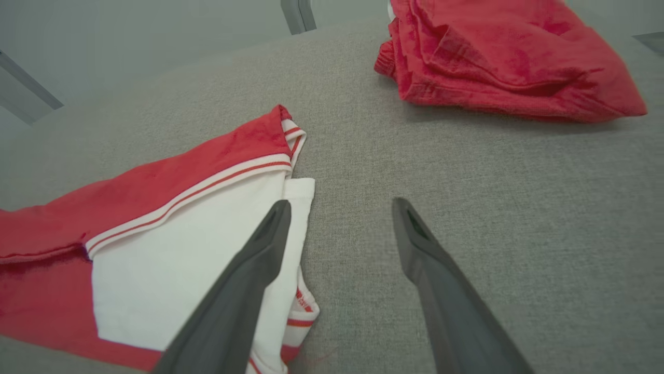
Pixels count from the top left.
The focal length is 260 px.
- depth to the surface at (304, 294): 14.5 cm
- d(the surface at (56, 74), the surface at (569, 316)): 131.4 cm
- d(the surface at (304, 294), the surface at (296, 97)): 18.3 cm
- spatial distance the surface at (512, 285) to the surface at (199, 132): 28.4 cm
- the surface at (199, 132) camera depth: 26.1 cm
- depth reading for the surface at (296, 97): 25.0 cm
